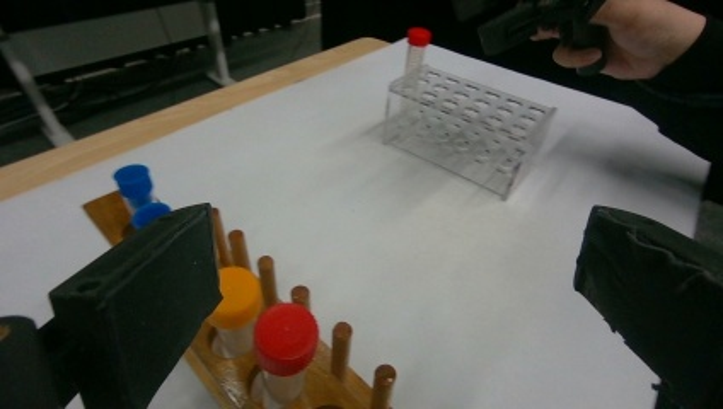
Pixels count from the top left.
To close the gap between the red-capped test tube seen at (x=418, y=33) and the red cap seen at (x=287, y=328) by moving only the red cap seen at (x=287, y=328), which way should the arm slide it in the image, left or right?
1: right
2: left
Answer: 1
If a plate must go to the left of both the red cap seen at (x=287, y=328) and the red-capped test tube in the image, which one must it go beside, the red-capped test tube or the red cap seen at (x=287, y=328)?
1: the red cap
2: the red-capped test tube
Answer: 1
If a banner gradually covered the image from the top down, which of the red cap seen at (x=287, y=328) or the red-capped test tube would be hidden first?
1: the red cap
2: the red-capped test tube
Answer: 2
